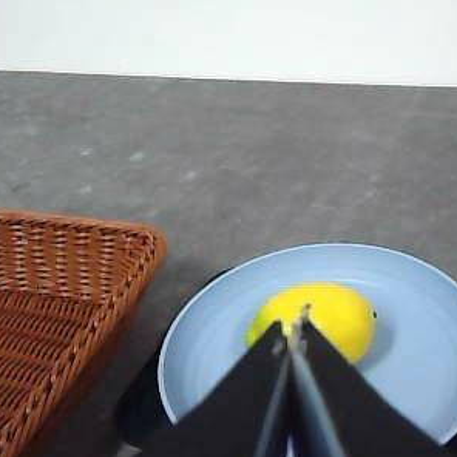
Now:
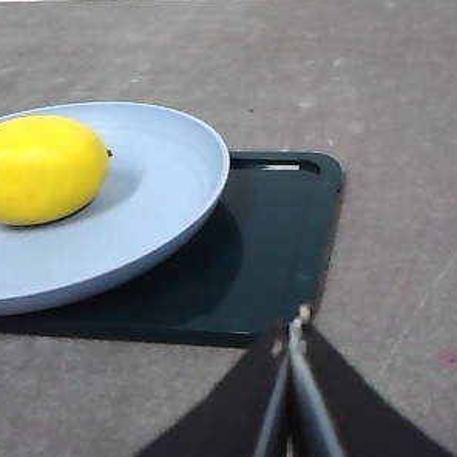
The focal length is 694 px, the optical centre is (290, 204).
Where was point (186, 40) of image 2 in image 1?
[412, 145]
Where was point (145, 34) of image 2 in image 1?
[372, 133]
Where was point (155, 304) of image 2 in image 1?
out of view
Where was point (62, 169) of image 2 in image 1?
[343, 342]
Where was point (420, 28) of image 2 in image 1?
out of view
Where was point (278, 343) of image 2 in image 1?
on the gripper
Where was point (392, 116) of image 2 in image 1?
out of view
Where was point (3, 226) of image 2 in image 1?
hidden
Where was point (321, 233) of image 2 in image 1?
out of view
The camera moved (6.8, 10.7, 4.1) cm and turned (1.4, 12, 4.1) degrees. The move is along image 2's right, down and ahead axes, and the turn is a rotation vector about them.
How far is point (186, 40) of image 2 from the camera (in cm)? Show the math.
Same point in image 1: (412, 145)
Lens distortion: small
Without the rotation = (412, 145) rotated by (-1.4, -12, -4.1) degrees = (262, 160)
Shift in y = 160 - 40 = 120 px
Pixels from centre = 160 - 204 = -44 px
Depth = (focal length × move down - pixels from centre × move ahead) / shift = (694 × 10.7 - (-44) × 4.1) / 120 = (7425.8 - (-180.4)) / 120 = 7606.2 / 120 = 63.4 cm
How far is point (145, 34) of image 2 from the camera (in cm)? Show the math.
Same point in image 1: (372, 133)
Lens distortion: small
Without the rotation = (372, 133) rotated by (-1.4, -12, -4.1) degrees = (222, 150)
Shift in y = 150 - 34 = 116 px
Pixels from centre = 150 - 204 = -54 px
Depth = (focal length × move down - pixels from centre × move ahead) / shift = (694 × 10.7 - (-54) × 4.1) / 116 = (7425.8 - (-221.4)) / 116 = 7647.2 / 116 = 65.9 cm
